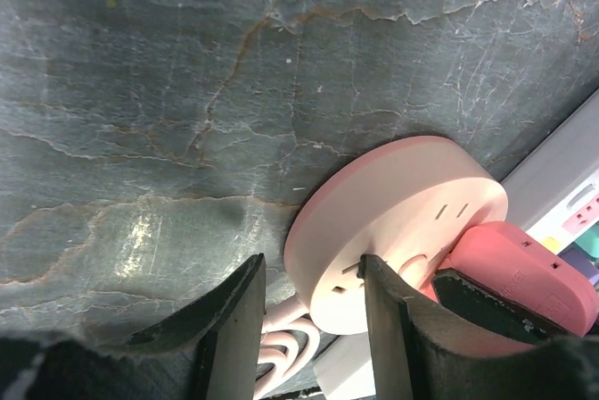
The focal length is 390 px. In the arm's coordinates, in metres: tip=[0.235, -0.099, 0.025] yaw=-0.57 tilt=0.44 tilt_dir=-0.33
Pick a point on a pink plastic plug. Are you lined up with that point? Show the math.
Pink plastic plug: at (496, 254)
Where the gripper would land: (314, 263)
Error right in the picture ≈ 0.069 m
Error up in the picture ≈ -0.002 m
Picture right, in the arm's axes = (cos(yaw), sin(yaw)) = (cos(-0.57), sin(-0.57)) = (0.842, -0.540)
Picture up, in the arm's axes = (-sin(yaw), cos(yaw)) = (0.540, 0.842)
Move = error right × picture right + error up × picture up = 0.069 × (0.842, -0.540) + (-0.002) × (0.540, 0.842) = (0.057, -0.039) m
New position = tip + move = (0.235, -0.099) + (0.057, -0.039) = (0.292, -0.138) m
Distance to move = √(0.057² + (-0.039)²) = 0.069 m
Lined up (within 0.02 m)? 0.069 ≥ 0.02, so no
